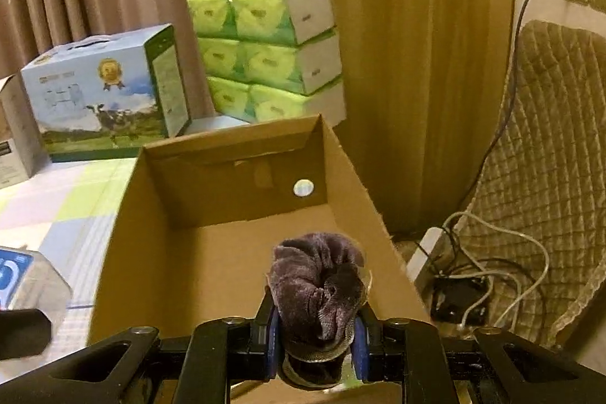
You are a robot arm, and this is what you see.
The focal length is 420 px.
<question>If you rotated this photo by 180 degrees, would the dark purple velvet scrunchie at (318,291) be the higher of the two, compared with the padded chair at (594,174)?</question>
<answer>yes</answer>
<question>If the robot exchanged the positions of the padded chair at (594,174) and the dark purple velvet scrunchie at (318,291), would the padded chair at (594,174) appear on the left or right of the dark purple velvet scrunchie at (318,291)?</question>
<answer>left</answer>
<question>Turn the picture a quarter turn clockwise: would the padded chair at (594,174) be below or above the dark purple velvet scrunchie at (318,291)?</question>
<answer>below</answer>
